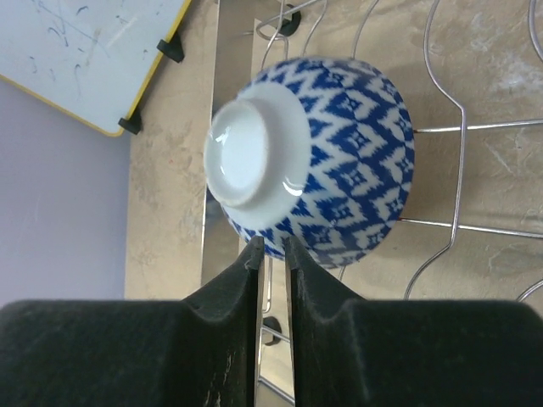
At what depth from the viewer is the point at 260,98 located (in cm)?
14.7

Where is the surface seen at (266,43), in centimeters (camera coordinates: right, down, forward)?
(-0.9, -15.0, 30.2)

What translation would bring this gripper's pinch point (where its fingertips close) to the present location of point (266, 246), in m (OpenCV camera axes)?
(-0.004, 0.002, 0.010)

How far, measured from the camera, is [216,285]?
9.0 centimetres

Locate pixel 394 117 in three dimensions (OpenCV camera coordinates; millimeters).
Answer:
(51, -39, 144)

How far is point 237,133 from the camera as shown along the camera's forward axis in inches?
5.69

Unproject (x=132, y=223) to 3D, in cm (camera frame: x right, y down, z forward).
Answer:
(-23.2, 2.5, 53.4)

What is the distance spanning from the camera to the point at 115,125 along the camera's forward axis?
0.511 m

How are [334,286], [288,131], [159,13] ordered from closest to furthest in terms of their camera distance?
1. [334,286]
2. [288,131]
3. [159,13]

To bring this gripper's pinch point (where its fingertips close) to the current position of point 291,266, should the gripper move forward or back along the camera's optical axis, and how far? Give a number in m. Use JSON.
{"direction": "back", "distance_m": 0.044}

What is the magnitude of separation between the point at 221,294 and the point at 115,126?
51.2 centimetres

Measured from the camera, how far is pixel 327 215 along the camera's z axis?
0.141 meters

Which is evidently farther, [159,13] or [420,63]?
[159,13]

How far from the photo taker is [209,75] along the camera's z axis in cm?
37.3

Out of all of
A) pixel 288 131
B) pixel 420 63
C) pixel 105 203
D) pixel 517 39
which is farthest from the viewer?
pixel 105 203

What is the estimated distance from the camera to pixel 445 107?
0.612ft

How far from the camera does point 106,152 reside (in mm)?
561

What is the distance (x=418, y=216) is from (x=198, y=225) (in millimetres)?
255

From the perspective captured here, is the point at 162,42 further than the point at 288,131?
Yes

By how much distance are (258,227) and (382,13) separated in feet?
0.554

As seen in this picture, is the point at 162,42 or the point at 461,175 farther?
the point at 162,42

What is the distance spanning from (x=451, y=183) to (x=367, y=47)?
0.109 m

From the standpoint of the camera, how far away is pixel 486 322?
3.3cm

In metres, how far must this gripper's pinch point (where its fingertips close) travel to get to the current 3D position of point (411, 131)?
0.079

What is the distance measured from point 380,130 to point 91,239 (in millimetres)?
552

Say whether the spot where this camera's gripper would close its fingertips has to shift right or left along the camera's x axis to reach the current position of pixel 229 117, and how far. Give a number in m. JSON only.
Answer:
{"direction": "left", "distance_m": 0.020}

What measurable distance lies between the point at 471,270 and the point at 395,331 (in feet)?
0.561
